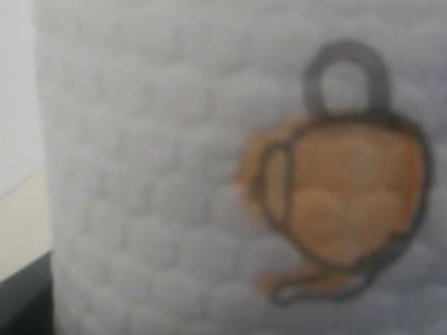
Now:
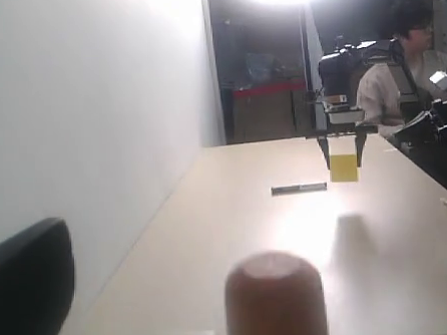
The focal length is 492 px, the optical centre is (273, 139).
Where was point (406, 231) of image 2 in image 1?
hidden
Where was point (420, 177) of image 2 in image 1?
out of view
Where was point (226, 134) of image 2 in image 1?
hidden
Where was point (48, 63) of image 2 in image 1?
out of view
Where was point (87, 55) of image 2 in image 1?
out of view
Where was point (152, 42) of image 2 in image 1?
out of view
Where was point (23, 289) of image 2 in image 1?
on the gripper
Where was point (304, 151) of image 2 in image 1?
hidden
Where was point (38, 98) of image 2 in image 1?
out of view
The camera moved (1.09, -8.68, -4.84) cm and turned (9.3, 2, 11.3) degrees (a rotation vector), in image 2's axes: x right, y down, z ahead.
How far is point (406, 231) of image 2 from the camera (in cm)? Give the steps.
In image 1: hidden, so can't triangulate
Depth by eye ≈ 90.4 cm
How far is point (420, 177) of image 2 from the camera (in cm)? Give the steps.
In image 1: out of view, so can't triangulate
Depth by eye ≈ 120.2 cm
